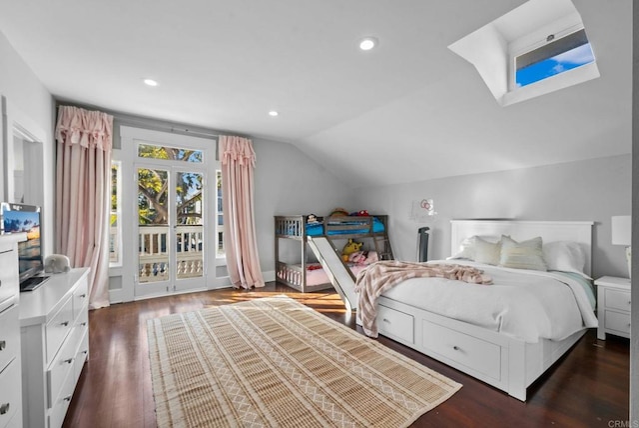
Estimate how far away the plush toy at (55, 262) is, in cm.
226.4
